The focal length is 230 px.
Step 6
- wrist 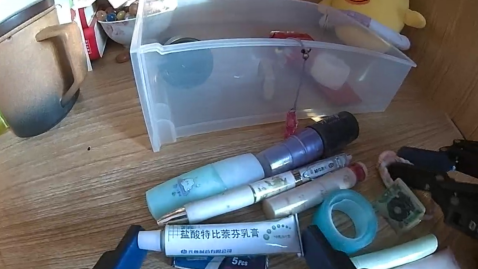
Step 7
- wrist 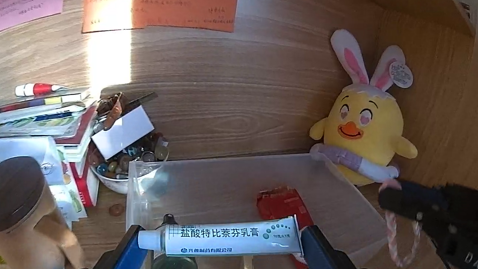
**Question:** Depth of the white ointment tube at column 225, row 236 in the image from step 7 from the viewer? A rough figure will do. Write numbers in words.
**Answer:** Ten centimetres.

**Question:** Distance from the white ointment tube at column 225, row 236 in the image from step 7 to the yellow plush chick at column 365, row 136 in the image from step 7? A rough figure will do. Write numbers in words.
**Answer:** Thirty-one centimetres.

